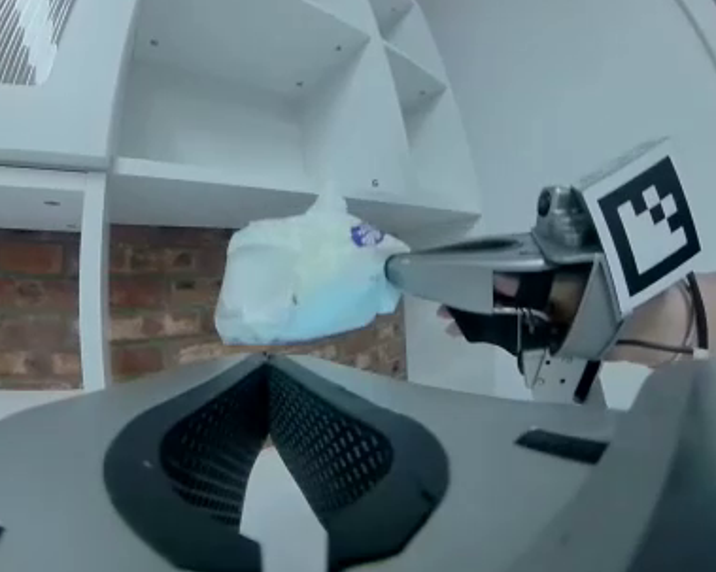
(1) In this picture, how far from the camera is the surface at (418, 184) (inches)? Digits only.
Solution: 27.8
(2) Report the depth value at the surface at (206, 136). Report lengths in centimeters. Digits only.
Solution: 40.8
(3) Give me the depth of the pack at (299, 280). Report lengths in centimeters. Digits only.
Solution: 17.3
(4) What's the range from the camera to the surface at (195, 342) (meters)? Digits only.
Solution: 0.482
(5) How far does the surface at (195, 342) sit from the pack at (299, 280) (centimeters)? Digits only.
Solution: 42.0
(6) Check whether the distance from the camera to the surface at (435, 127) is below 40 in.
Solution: yes
